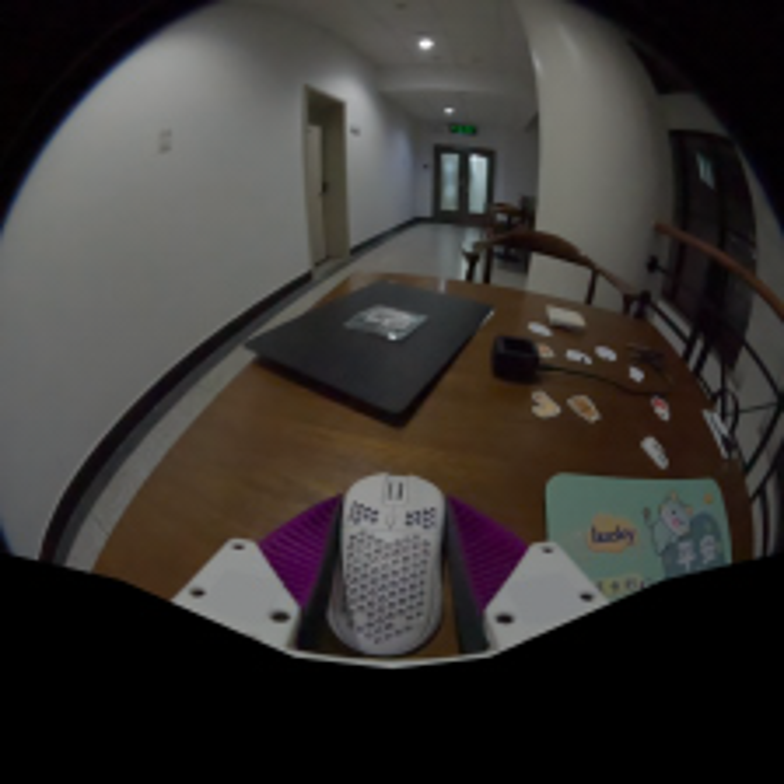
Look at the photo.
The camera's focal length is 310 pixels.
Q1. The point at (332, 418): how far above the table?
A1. roughly 0.0 cm

